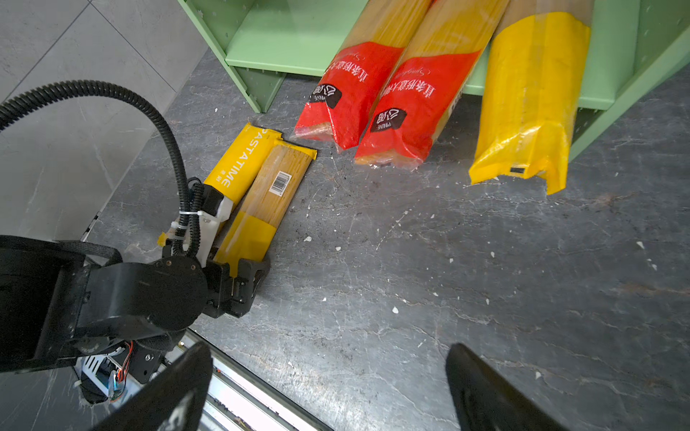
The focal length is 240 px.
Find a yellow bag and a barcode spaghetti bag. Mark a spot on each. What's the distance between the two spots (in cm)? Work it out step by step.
Yellow bag: at (540, 47), depth ≈ 21.1 cm
Barcode spaghetti bag: at (420, 94), depth ≈ 22.4 cm
Gap across the image ≈ 10.5 cm
Depth gap = 22.4 - 21.1 = 1.3 cm
Total distance = √(gap across the image² + depth gap²) = √(10.5² + 1.3²) = 10.6 cm
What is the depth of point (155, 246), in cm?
45.8
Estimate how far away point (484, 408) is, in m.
0.075
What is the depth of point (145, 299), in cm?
17.2
